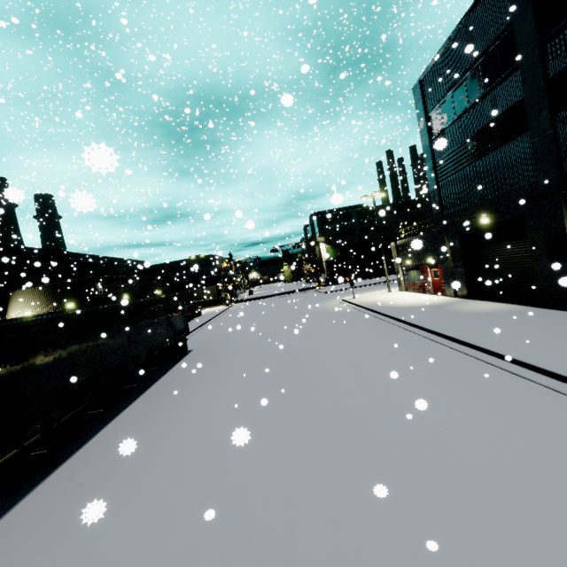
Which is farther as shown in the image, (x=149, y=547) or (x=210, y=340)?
(x=210, y=340)

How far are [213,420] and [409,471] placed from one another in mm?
5563

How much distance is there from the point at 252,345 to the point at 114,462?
34.2 feet

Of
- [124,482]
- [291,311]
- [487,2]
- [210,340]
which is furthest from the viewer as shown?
[291,311]

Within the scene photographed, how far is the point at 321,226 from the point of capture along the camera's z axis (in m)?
61.9

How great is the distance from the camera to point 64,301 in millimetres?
24188

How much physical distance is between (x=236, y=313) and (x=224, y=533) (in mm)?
34063

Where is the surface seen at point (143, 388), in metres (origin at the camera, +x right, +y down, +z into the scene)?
(-6.35, 4.75, 12.82)

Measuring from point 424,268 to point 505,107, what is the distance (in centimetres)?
1212

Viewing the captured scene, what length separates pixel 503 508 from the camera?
4090 mm

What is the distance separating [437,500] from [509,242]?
1511 cm

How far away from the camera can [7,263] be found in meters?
25.3

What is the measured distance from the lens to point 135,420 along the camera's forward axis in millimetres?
9492

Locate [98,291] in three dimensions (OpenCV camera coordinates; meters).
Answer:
(-15.83, 0.72, 24.30)

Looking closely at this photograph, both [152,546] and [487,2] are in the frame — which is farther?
[487,2]

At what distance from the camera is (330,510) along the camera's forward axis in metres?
4.58

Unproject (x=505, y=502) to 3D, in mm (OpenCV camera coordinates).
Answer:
(3266, 3227, 4172)

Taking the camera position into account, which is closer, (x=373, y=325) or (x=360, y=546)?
(x=360, y=546)

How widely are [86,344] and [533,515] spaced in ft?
37.3

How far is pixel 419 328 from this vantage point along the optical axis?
45.7 feet

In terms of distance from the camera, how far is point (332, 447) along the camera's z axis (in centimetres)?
618

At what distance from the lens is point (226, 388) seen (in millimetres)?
10906

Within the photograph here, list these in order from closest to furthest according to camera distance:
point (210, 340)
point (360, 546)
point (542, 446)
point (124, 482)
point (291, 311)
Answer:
point (360, 546), point (542, 446), point (124, 482), point (210, 340), point (291, 311)
